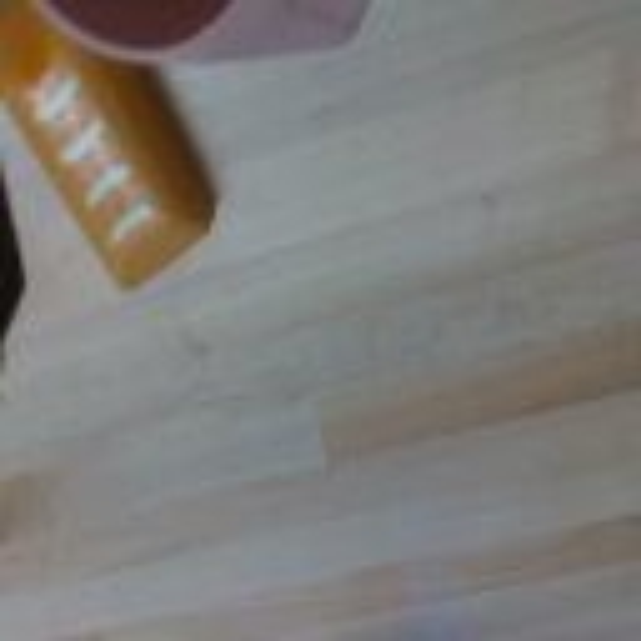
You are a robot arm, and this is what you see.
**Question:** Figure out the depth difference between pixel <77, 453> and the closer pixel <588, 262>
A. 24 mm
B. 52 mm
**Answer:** B. 52 mm

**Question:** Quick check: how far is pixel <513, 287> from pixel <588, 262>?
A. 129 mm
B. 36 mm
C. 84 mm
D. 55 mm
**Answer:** B. 36 mm

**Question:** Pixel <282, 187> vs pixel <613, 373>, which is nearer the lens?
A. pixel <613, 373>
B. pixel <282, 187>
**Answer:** B. pixel <282, 187>

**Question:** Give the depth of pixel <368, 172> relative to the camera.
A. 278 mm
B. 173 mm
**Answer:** A. 278 mm

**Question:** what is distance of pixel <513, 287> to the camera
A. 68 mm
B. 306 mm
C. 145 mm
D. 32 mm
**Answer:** B. 306 mm

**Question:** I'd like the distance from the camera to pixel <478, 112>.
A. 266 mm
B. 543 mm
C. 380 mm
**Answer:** A. 266 mm

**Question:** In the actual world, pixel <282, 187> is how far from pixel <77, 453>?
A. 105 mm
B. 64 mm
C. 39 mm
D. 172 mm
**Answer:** D. 172 mm

